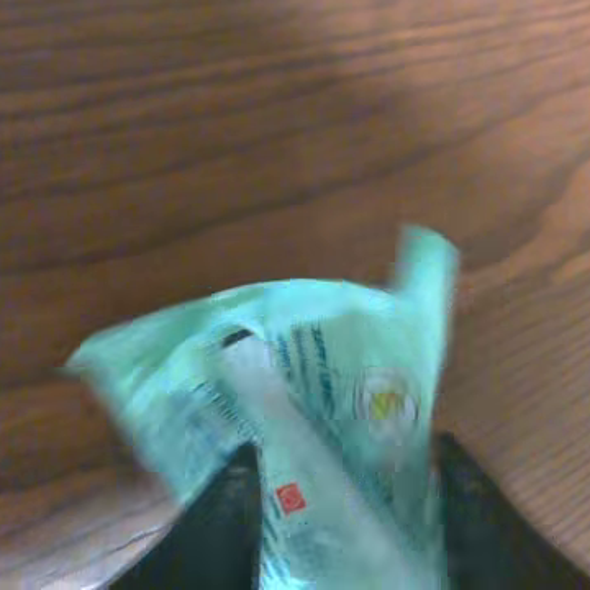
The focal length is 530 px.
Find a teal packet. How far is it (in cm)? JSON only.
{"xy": [289, 366], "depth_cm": 13.1}
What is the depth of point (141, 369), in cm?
12.1
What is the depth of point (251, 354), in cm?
12.8
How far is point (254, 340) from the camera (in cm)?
12.9
